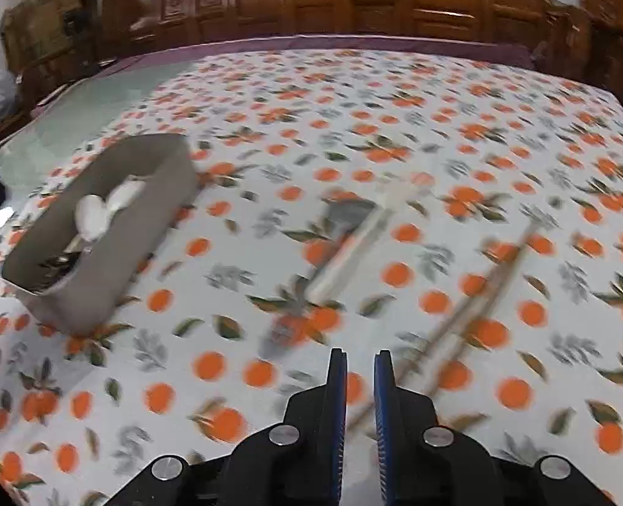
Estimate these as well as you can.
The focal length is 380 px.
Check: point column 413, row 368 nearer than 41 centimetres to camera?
Yes.
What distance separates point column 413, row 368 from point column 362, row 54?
60.6 centimetres.
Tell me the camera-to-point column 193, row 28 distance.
141.9 centimetres.
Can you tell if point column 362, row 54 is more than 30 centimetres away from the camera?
Yes.
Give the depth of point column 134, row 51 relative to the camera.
160.6 centimetres.
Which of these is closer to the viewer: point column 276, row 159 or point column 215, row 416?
Point column 215, row 416.
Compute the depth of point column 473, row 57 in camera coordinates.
91.1 centimetres.
